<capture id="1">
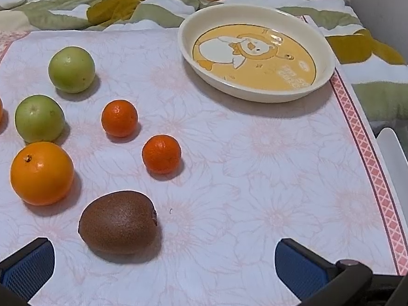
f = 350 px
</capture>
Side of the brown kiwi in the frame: left.
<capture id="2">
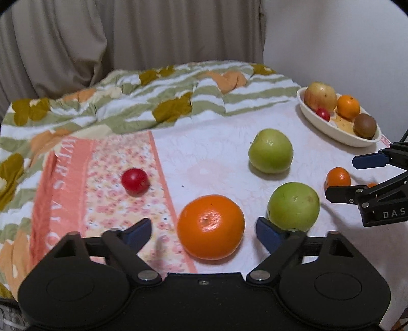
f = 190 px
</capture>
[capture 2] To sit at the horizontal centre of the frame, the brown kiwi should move left.
